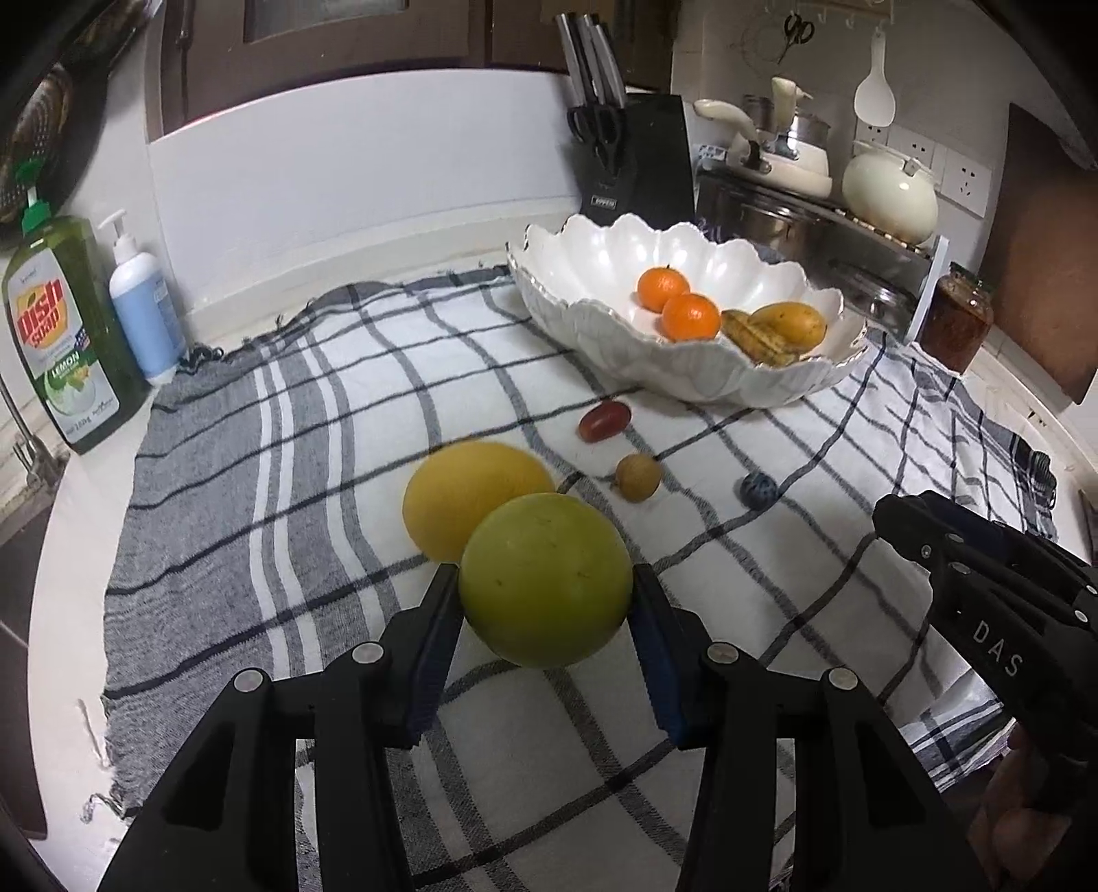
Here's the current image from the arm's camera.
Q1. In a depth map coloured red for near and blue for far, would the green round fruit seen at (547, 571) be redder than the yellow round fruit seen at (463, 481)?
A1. yes

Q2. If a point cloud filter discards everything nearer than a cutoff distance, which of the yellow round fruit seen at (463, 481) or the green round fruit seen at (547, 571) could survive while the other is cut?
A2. the yellow round fruit

